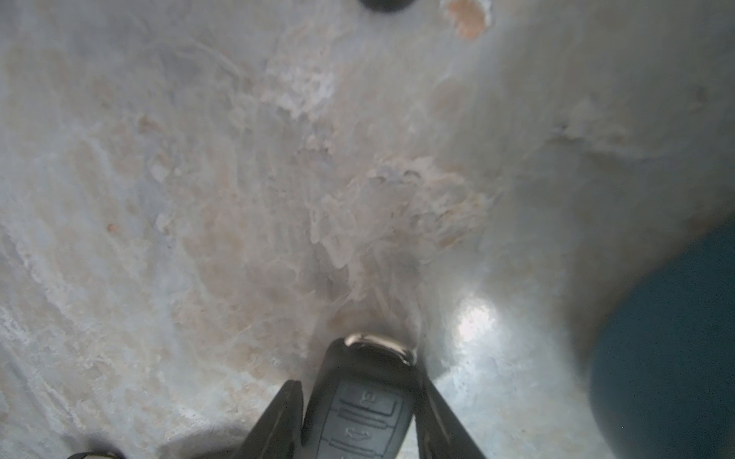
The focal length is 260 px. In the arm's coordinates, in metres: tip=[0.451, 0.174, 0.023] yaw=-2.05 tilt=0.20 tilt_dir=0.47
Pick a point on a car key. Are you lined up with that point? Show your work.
Car key: pixel (361, 407)
Where the gripper would land: (358, 389)
Gap right in the image ~ 0.003 m
Gap up in the image ~ 0.007 m (measured parallel to the ground, though from here the point appears below the landing spot)
Image right, in the arm's axes = (cos(yaw), sin(yaw)) = (cos(-2.05), sin(-2.05)) = (-0.461, -0.887)
Image up, in the arm's axes = (-sin(yaw), cos(yaw)) = (0.887, -0.461)
Move = gap right * image right + gap up * image up = 0.003 * (-0.461, -0.887) + 0.007 * (0.887, -0.461) = (0.005, -0.006) m
Goal = tip + move = (0.451, 0.174) + (0.005, -0.006) = (0.456, 0.168) m
Distance to move = sqrt(0.005**2 + (-0.006)**2) = 0.008 m
Lined up (within 0.02 m)? 0.008 < 0.02, so yes
